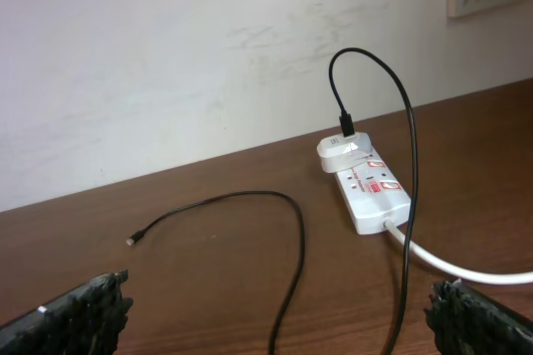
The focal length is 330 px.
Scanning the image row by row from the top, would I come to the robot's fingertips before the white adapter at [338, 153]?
no
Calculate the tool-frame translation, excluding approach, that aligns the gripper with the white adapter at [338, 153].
right by 0.073m, down by 0.079m
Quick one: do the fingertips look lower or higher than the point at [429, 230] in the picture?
lower
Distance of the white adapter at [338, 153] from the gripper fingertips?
0.337m
